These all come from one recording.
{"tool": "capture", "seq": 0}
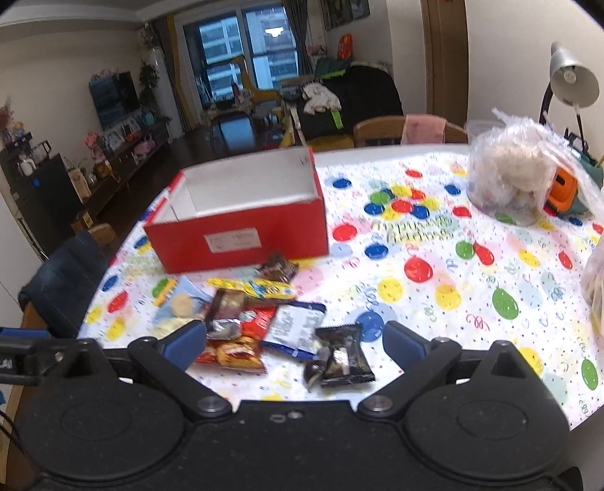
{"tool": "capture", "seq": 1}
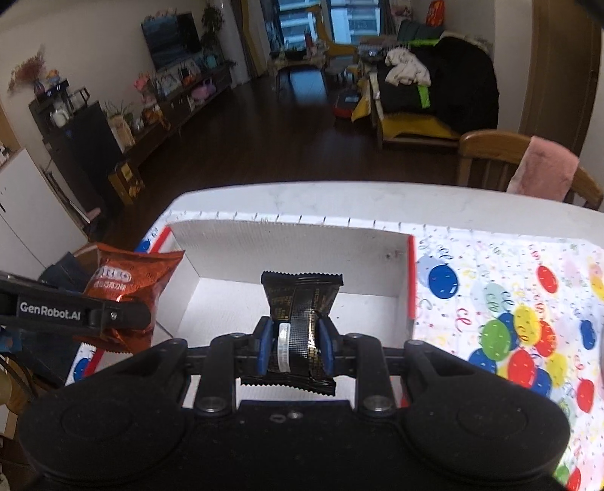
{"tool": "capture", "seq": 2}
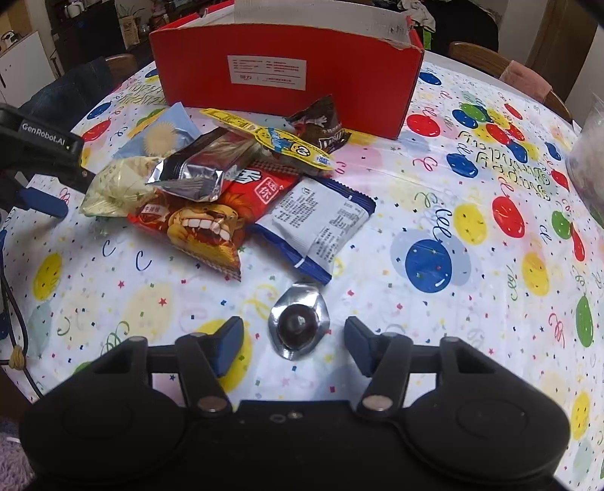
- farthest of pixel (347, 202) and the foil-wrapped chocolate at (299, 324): Pixel (347, 202)
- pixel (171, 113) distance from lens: 22.5 centimetres
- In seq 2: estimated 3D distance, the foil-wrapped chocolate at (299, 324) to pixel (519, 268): 19.9 centimetres
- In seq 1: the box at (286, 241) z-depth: 29.7 centimetres
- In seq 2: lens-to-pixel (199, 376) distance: 6.7 centimetres
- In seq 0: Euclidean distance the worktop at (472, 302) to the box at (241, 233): 34.0 centimetres
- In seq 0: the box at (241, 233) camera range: 40.4 centimetres
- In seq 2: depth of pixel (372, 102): 23.1 centimetres
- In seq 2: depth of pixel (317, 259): 17.9 centimetres
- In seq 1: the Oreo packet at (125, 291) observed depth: 17.4 centimetres
